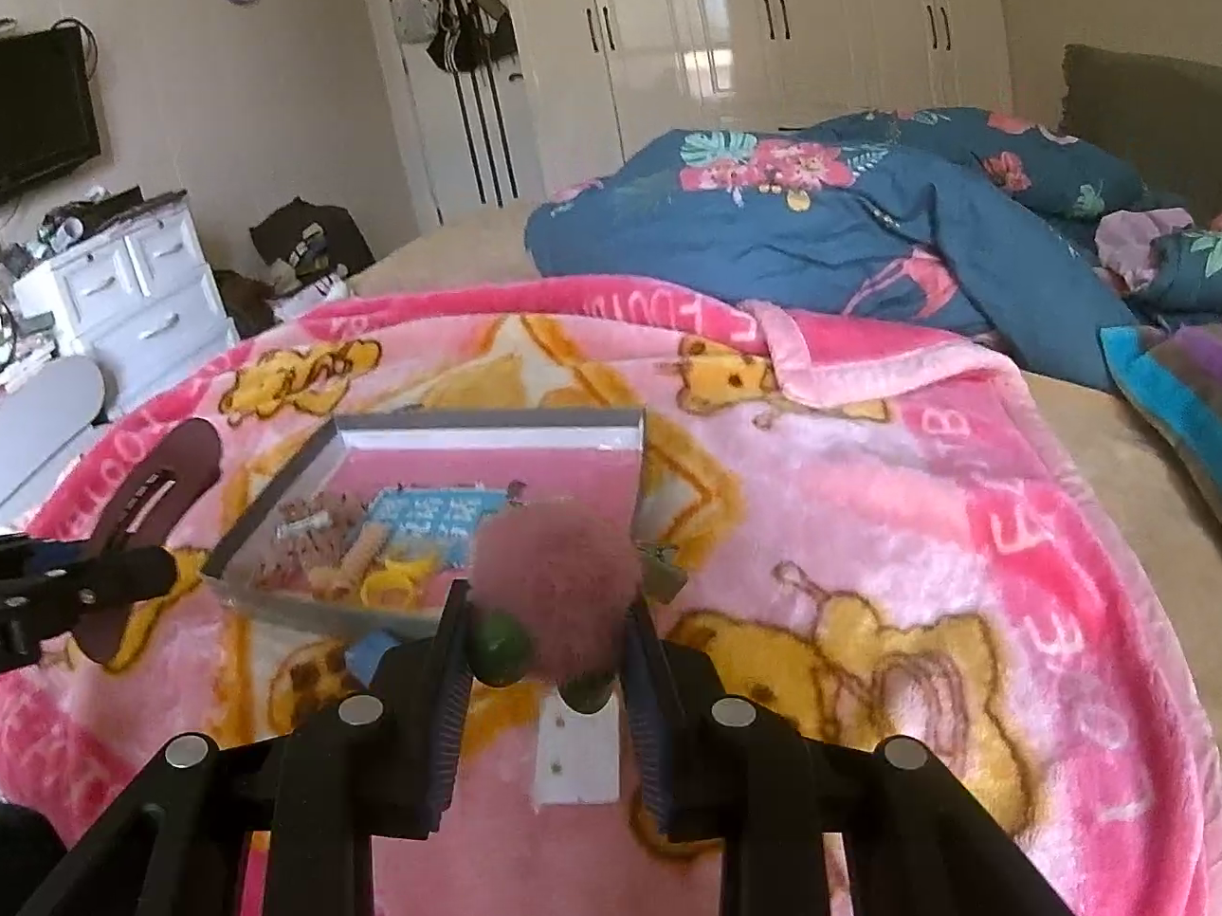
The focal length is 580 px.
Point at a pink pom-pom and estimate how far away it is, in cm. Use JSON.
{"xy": [558, 567], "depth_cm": 10.6}
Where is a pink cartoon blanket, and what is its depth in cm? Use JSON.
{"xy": [880, 523], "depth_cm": 34.9}
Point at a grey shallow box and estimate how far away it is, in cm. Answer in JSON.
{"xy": [579, 430], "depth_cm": 49.4}
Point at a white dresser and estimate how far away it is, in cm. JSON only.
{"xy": [132, 297], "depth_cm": 126.3}
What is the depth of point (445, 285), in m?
1.065
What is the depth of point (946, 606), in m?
0.288
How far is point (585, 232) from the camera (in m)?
0.759
